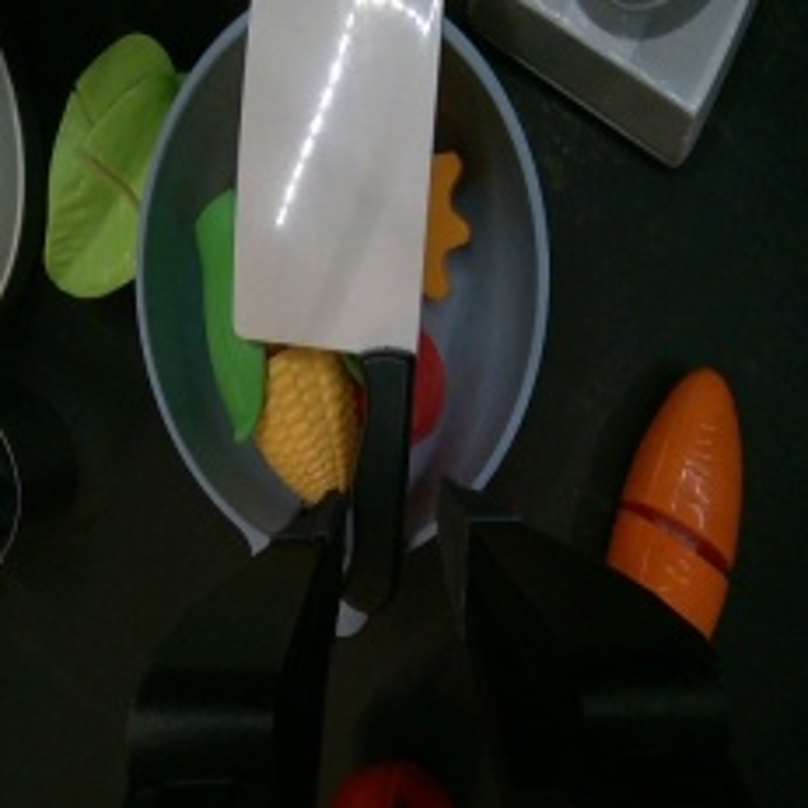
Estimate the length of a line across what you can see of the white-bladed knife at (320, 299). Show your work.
True span ≈ 4.8 cm
Edges: (235, 293), (416, 307)
Span in the image = √((416 − 235)² + (307 − 293)²) = 182 px
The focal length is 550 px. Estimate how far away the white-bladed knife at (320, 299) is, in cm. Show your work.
Distance from the camera = focal length × true span / span in the image = 550 × 4.8 / 182 = 14.5 cm
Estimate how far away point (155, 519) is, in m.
0.241
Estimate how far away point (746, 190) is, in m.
0.166
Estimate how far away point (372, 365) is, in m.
0.138
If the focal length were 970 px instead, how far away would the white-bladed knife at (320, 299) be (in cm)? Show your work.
Distance from the camera = focal length × true span / span in the image = 970 × 4.8 / 182 = 25.6 cm
